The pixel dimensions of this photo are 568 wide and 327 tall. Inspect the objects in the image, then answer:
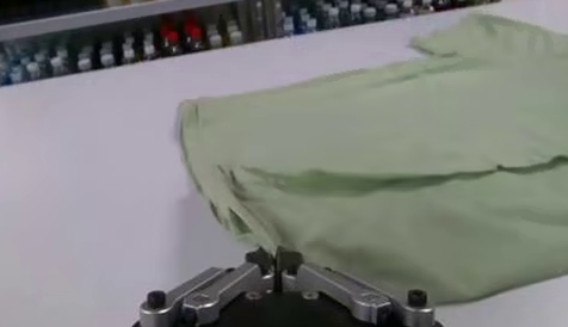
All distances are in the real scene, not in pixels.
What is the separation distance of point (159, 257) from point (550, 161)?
33.5cm

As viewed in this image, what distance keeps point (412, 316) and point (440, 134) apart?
26.5 centimetres

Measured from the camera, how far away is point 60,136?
0.43 metres

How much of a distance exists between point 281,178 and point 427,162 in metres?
0.13

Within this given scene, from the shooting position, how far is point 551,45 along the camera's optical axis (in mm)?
544

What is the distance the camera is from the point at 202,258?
0.951 ft

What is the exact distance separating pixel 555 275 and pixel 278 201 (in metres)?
0.19

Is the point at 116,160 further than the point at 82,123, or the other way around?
the point at 82,123

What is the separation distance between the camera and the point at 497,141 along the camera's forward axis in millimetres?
381

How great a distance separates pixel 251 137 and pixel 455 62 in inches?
11.54

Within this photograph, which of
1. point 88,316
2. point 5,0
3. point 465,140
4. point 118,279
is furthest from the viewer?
point 5,0

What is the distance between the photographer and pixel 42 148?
0.42 meters

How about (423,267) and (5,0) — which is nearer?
(423,267)

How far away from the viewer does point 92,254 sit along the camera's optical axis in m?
0.29

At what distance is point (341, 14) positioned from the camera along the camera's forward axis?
1.41 m

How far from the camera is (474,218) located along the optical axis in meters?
0.30

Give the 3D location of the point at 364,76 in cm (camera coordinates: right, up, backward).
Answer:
(9.7, 10.6, -49.2)

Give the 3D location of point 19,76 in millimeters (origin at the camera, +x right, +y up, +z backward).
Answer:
(-841, 275, -1174)

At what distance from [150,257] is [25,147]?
248 mm

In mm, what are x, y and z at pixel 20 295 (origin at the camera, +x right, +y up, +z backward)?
(-190, -95, -268)

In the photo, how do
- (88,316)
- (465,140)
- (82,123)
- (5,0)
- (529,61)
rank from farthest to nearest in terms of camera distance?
(5,0), (529,61), (82,123), (465,140), (88,316)

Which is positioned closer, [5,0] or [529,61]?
[529,61]

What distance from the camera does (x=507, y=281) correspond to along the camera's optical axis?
26.3cm
